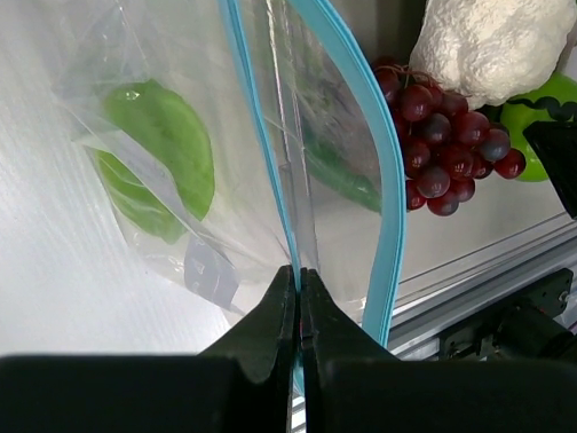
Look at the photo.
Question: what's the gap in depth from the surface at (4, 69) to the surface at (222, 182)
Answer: Approximately 5.8 cm

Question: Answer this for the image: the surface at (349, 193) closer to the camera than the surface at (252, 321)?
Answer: No

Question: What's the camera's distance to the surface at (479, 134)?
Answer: Approximately 26.2 cm

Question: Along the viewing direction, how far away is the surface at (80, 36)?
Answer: Approximately 23.6 cm

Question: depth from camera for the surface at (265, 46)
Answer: Approximately 25.3 cm

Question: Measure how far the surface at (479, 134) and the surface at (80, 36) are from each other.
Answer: Approximately 22.8 cm

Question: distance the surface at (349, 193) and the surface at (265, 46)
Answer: Approximately 11.7 cm

